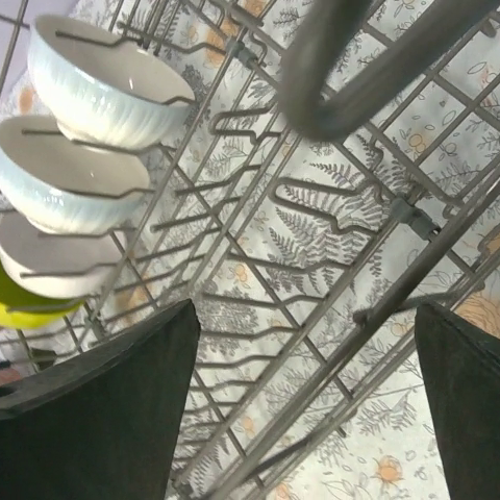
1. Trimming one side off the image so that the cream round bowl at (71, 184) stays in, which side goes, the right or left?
right
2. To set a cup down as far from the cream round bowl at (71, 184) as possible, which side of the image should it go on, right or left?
right
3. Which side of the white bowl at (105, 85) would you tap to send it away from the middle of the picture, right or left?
right
